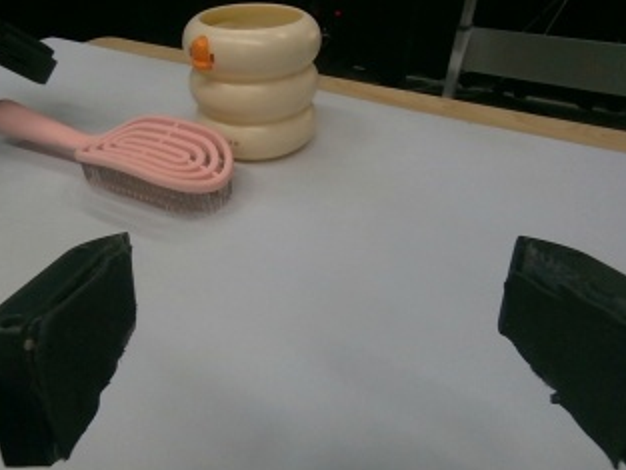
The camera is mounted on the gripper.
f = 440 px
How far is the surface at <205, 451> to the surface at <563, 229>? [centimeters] Somewhere around 25.2 cm.
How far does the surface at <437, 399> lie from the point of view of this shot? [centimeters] Depth: 19.5 cm.
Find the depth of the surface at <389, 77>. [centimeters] 183.5 cm, roughly.
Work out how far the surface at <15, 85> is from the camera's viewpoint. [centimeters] Maybe 46.5 cm.
